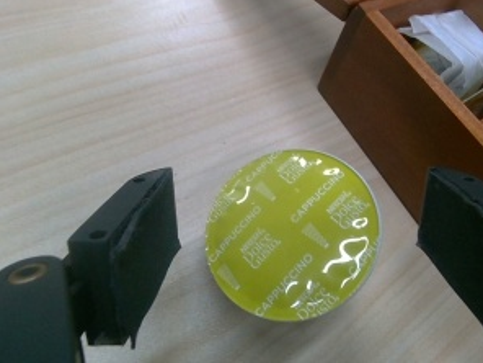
How much is the width of the yellow-green capsule in metres? Answer: 0.054 m.
Is the table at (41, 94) farther from the camera than the yellow-green capsule, or is it the other way around? Answer: The table.
Determine the distance from the table to the yellow-green capsule at (292, 234). [metres] Answer: 0.123 m.
